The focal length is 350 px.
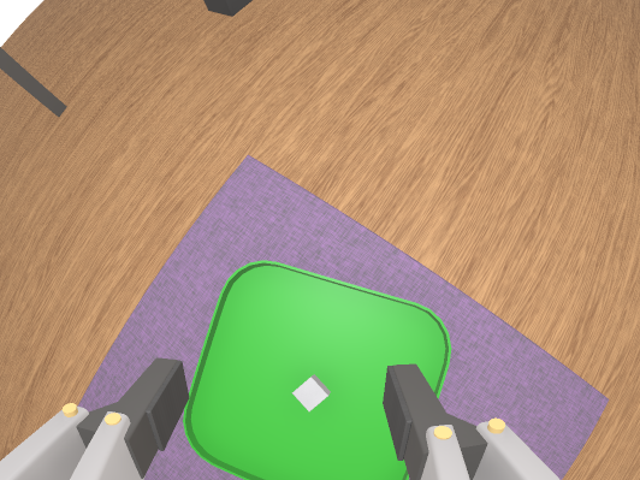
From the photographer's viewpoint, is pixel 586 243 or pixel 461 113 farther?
pixel 461 113

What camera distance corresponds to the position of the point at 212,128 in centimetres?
130.8

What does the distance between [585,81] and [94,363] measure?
2.497 meters

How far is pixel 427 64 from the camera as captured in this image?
4.207ft

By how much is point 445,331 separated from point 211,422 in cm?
28.8

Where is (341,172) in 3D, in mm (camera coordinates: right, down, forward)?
(73, -234, 1180)

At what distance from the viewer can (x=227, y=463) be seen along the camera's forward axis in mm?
336

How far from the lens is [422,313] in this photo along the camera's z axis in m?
0.362

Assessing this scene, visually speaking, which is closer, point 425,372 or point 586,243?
point 425,372

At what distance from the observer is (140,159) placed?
1.319 meters

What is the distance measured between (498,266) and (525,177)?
1.197 ft

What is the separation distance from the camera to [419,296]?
371 mm

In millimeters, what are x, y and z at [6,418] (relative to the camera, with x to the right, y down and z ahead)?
(-1601, 881, 1062)

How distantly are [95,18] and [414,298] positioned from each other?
2.857 metres

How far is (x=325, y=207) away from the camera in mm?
413

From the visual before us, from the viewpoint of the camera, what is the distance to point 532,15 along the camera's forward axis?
133.8cm
